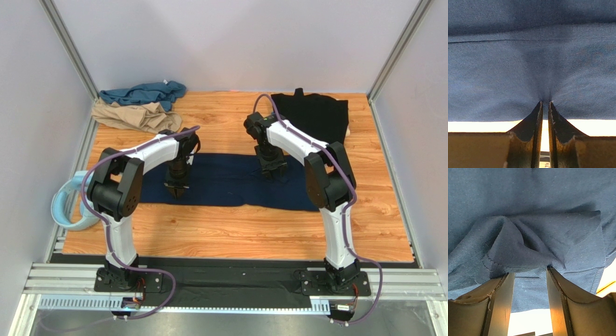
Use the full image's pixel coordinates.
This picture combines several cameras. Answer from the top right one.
The straight-line distance between the gripper tips and the navy shirt at (605, 80) is 6 cm.
